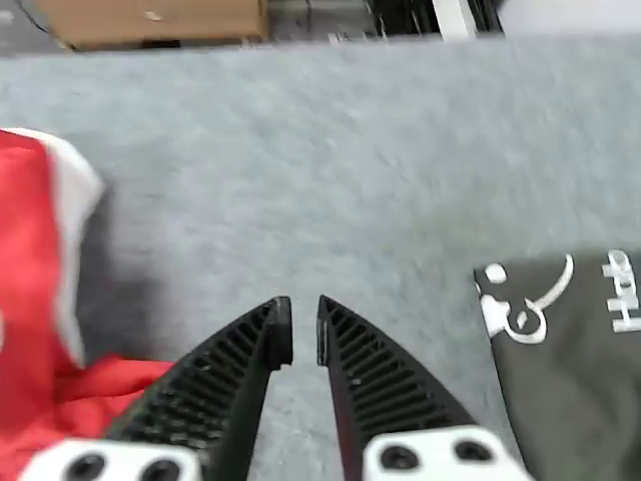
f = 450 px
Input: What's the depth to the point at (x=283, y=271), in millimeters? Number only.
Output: 312
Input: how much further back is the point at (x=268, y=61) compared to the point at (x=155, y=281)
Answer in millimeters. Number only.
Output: 53
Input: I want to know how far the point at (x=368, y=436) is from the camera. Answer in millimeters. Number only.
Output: 82
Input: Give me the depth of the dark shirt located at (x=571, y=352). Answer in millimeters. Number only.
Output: 293
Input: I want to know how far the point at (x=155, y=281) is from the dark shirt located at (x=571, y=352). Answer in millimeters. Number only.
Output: 276
